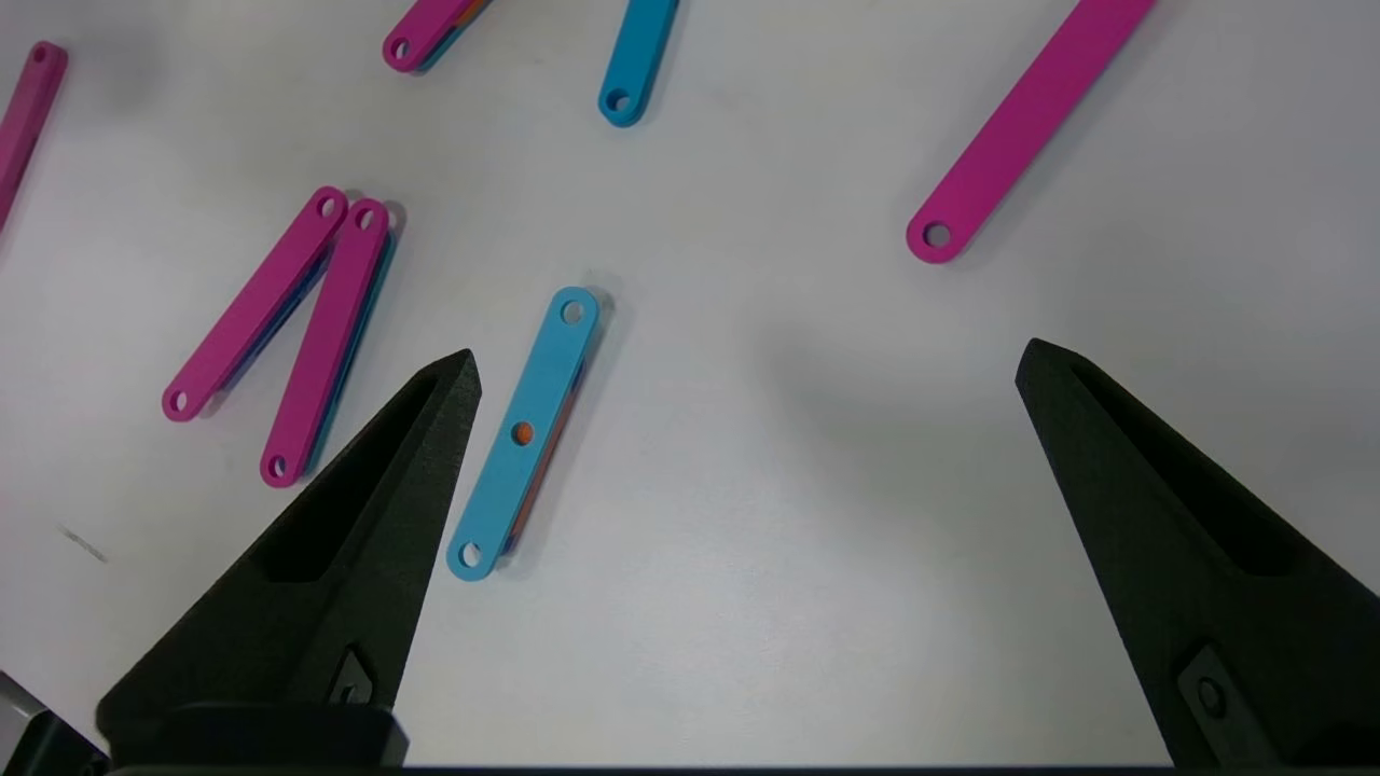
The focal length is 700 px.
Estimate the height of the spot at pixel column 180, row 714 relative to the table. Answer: About 20 cm.
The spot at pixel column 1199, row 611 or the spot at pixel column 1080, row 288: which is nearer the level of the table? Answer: The spot at pixel column 1080, row 288.
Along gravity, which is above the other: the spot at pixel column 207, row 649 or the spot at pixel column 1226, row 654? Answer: The spot at pixel column 207, row 649.
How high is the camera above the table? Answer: About 25 cm.
